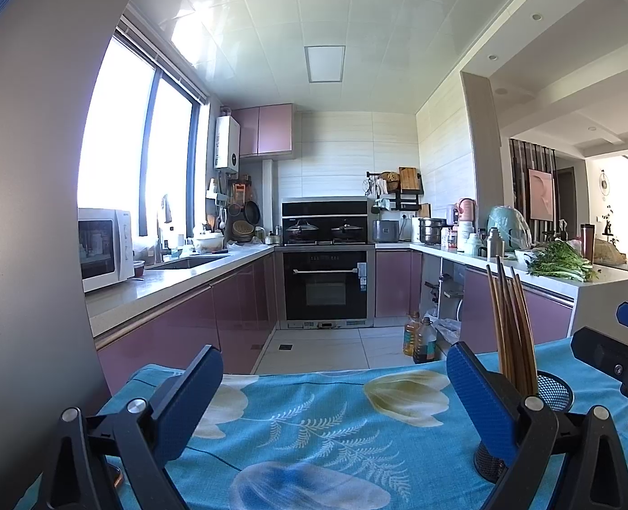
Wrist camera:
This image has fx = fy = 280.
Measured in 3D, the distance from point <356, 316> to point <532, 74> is 9.1 ft.
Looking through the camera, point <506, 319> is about 0.8 ft away.
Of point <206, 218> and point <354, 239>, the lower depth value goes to point <206, 218>.
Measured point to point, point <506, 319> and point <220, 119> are 8.9 ft apart.
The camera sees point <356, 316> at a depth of 8.2 ft.
